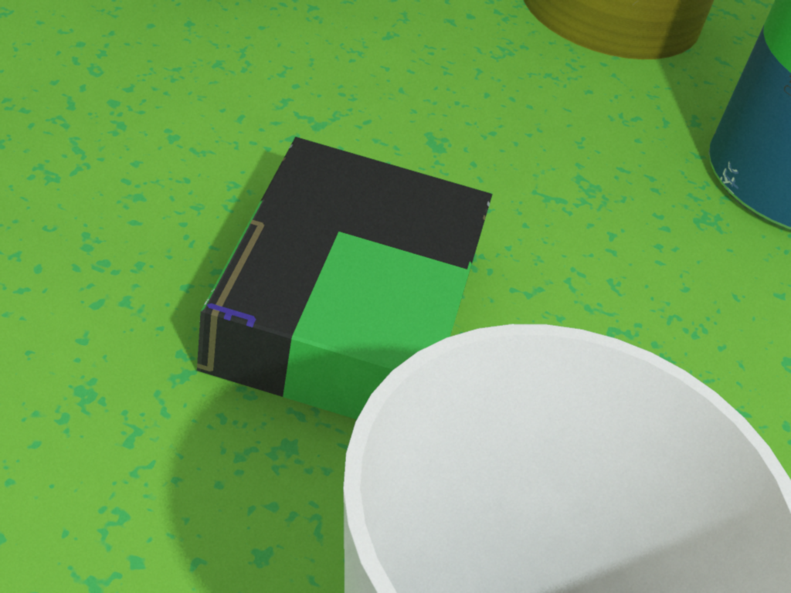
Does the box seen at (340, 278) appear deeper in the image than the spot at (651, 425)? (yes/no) yes
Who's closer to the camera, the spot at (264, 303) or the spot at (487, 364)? The spot at (487, 364).
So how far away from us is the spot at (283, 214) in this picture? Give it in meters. 0.359 metres, roughly.
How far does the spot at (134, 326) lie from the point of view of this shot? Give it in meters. 0.353 metres or so.
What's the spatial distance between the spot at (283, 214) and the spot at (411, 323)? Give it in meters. roughly 0.058 metres
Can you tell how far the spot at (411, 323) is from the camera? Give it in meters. It's roughly 0.335 metres from the lens.
